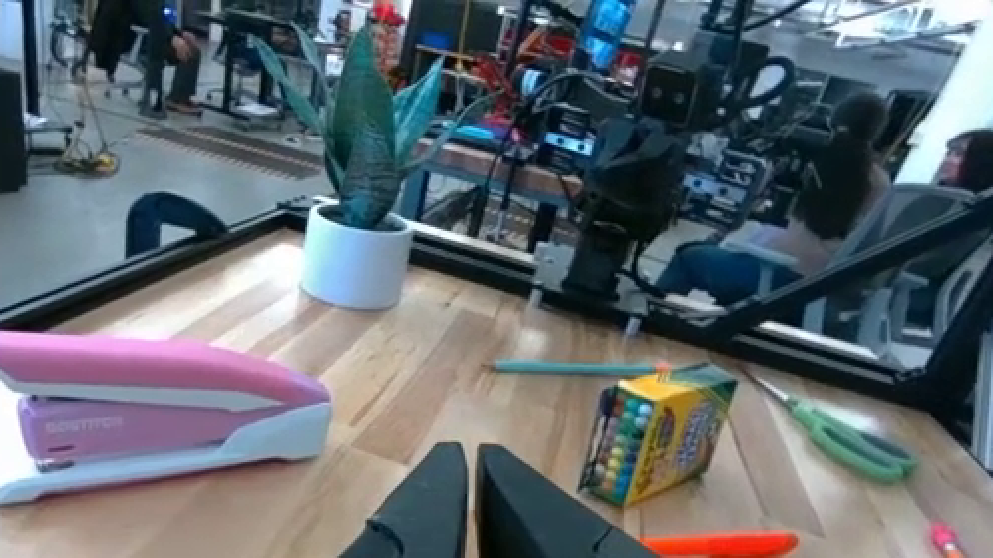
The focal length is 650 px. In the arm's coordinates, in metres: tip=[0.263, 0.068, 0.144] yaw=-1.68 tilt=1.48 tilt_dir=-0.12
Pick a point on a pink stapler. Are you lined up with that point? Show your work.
Pink stapler: pixel (144, 409)
Spot straight below the gripper: below the picture
Gap right in the picture ≈ -0.128 m
Gap up in the picture ≈ 0.187 m
Picture right, in the arm's axes = (cos(yaw), sin(yaw)) = (cos(-1.68), sin(-1.68)) = (-0.109, -0.994)
Picture up, in the arm's axes = (-sin(yaw), cos(yaw)) = (0.994, -0.109)
Move = gap right * picture right + gap up * picture up = -0.128 * (-0.109, -0.994) + 0.187 * (0.994, -0.109) = (0.200, 0.107) m
Target = tip + move = (0.263, 0.068) + (0.200, 0.107) = (0.463, 0.175) m
Length of the move = sqrt(0.200^2 + 0.107^2) = 0.227 m
Lined up (within 0.02 m)? 0.227 >= 0.02, so no
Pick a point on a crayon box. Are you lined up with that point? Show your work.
Crayon box: pixel (662, 409)
Spot straight below the gripper: below the picture
Gap right in the picture ≈ 0.154 m
Gap up in the picture ≈ 0.248 m
Picture right, in the arm's axes = (cos(yaw), sin(yaw)) = (cos(-1.68), sin(-1.68)) = (-0.109, -0.994)
Picture up, in the arm's axes = (-sin(yaw), cos(yaw)) = (0.994, -0.109)
Move = gap right * picture right + gap up * picture up = 0.154 * (-0.109, -0.994) + 0.248 * (0.994, -0.109) = (0.230, -0.180) m
Target = tip + move = (0.263, 0.068) + (0.230, -0.180) = (0.493, -0.112) m
Length of the move = sqrt(0.230^2 + (-0.180)^2) = 0.292 m
Lined up (within 0.02 m)? 0.292 >= 0.02, so no
